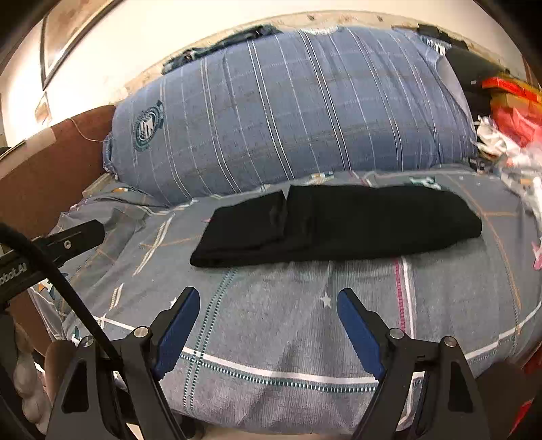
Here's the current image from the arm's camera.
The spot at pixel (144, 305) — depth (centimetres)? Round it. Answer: It's 28 centimetres away.
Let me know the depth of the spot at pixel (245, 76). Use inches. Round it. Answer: That's 17 inches.
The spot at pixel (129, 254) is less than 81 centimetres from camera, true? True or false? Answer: true
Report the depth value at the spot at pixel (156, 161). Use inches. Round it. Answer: Depth: 22 inches.
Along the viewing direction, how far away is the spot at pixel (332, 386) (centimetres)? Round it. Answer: 15 centimetres from the camera.
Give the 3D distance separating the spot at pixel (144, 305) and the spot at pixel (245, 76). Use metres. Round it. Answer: Approximately 0.58 metres.
